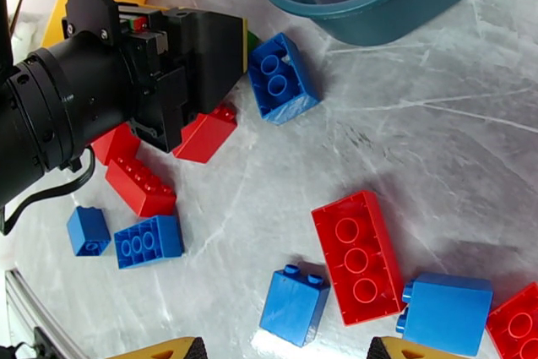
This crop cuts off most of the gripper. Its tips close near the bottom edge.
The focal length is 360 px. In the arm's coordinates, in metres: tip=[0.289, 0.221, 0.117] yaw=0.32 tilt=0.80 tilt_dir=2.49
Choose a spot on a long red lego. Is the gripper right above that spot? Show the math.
Long red lego: pixel (360, 256)
Spot straight below the gripper: (378, 299)
Gap right in the image ≈ -0.011 m
Gap up in the image ≈ 0.023 m
Image right, in the arm's axes = (cos(yaw), sin(yaw)) = (cos(0.32), sin(0.32)) = (0.949, 0.315)
Image up, in the arm's axes = (-sin(yaw), cos(yaw)) = (-0.315, 0.949)
Move = gap right × image right + gap up × image up = -0.011 × (0.949, 0.315) + 0.023 × (-0.315, 0.949) = (-0.018, 0.018) m
Goal = tip + move = (0.289, 0.221) + (-0.018, 0.018) = (0.271, 0.239) m
Distance to move = √((-0.018)² + 0.018²) = 0.025 m
Lined up (within 0.02 m)? 0.025 ≥ 0.02, so no
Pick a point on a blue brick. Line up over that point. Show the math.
Blue brick: pixel (444, 316)
Spot straight below the gripper: (378, 299)
Gap right in the image ≈ 0.035 m
Gap up in the image ≈ -0.005 m
Image right, in the arm's axes = (cos(yaw), sin(yaw)) = (cos(0.32), sin(0.32)) = (0.949, 0.315)
Image up, in the arm's axes = (-sin(yaw), cos(yaw)) = (-0.315, 0.949)
Move = gap right × image right + gap up × image up = 0.035 × (0.949, 0.315) + (-0.005) × (-0.315, 0.949) = (0.035, 0.006) m
Goal = tip + move = (0.289, 0.221) + (0.035, 0.006) = (0.324, 0.227) m
Distance to move = √(0.035² + 0.006²) = 0.036 m
Lined up before the move (within 0.02 m)? 0.036 ≥ 0.02, so no
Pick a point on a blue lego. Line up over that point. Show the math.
Blue lego: pixel (296, 296)
Spot straight below the gripper: (378, 299)
Gap right in the image ≈ -0.049 m
Gap up in the image ≈ -0.002 m
Image right, in the arm's axes = (cos(yaw), sin(yaw)) = (cos(0.32), sin(0.32)) = (0.949, 0.315)
Image up, in the arm's axes = (-sin(yaw), cos(yaw)) = (-0.315, 0.949)
Move = gap right × image right + gap up × image up = -0.049 × (0.949, 0.315) + (-0.002) × (-0.315, 0.949) = (-0.046, -0.017) m
Goal = tip + move = (0.289, 0.221) + (-0.046, -0.017) = (0.243, 0.204) m
Distance to move = √((-0.046)² + (-0.017)²) = 0.049 m
Lined up before the move (within 0.02 m)? 0.049 ≥ 0.02, so no
